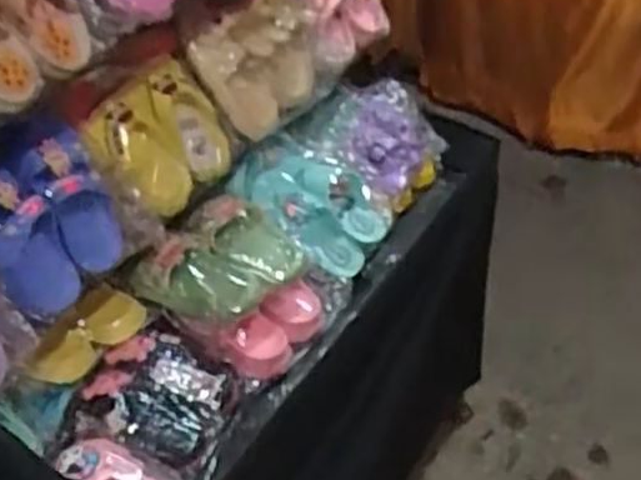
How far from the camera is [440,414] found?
184.7cm

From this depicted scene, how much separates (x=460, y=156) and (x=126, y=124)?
2.014 feet

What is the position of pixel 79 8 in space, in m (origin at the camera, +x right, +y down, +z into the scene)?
(-0.235, -0.226, 0.825)

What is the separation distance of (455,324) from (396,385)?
0.745 ft

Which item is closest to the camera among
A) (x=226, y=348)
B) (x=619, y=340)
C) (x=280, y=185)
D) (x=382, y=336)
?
(x=226, y=348)

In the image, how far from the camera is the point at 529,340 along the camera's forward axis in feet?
6.97

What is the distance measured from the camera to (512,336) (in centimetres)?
212.5

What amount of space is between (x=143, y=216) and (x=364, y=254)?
32.4 centimetres

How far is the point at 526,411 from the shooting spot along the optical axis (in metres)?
1.92

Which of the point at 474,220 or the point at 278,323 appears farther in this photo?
the point at 474,220

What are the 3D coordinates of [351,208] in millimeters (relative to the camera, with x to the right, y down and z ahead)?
(43, -44, 1173)

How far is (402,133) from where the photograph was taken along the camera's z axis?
1276 millimetres

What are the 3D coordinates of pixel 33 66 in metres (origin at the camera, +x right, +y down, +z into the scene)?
(-0.266, -0.160, 0.783)

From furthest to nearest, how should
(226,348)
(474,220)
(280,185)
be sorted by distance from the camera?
(474,220)
(280,185)
(226,348)

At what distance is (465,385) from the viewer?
70.71 inches

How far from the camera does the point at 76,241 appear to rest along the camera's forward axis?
0.92 m

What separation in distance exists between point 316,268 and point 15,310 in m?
0.41

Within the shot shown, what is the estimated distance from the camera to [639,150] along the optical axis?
97.16 inches

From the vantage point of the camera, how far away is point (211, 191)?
1070 mm

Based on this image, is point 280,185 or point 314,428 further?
point 314,428

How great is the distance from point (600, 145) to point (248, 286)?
1817 mm

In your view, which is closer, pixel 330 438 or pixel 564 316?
pixel 330 438

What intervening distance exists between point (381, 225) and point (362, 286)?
0.09 meters
